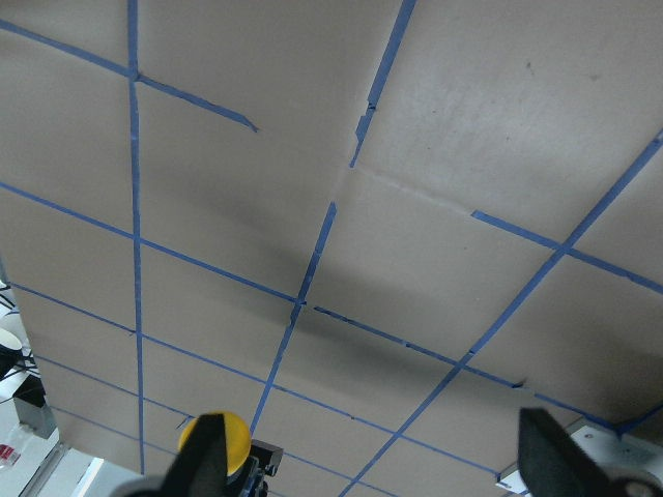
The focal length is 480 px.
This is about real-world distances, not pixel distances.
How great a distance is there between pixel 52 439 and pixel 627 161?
155.2 cm

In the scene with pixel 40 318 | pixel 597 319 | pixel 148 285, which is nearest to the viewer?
pixel 597 319

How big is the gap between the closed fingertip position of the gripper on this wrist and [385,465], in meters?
0.846

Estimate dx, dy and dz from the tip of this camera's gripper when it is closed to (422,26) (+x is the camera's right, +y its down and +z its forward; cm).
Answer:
(5.9, -24.0, 23.4)

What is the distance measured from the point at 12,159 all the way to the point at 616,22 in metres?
0.681

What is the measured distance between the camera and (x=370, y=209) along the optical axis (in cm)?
52.8

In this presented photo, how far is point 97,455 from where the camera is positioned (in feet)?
4.274

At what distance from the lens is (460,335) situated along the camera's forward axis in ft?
2.054

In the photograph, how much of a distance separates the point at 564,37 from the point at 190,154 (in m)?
0.386

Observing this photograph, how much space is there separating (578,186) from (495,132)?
0.097m

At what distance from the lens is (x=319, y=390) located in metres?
0.801

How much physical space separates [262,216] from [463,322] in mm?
285

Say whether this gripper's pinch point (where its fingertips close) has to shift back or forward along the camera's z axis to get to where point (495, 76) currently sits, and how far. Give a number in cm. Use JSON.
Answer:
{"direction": "forward", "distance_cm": 24.5}

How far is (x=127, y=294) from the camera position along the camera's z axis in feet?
2.471

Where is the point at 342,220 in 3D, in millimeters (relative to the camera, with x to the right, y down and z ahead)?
(6, -29, 547)

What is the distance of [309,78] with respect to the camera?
44.6 cm

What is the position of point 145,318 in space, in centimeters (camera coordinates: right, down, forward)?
(-31.5, 12.0, 78.5)

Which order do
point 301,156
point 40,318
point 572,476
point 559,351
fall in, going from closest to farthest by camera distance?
point 572,476 < point 301,156 < point 559,351 < point 40,318

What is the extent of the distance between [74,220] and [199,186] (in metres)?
0.227

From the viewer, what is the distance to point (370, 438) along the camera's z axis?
2.837 ft

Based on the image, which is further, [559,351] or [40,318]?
[40,318]

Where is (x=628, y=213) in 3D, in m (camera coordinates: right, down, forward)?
(0.279, -0.030, 0.458)

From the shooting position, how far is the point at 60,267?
75.1 cm

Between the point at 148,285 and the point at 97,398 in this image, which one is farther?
the point at 97,398

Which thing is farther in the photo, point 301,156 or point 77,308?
point 77,308

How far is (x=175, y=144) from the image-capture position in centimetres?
53.4

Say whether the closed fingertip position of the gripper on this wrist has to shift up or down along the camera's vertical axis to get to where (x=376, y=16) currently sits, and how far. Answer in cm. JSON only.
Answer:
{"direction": "up", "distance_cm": 25.1}
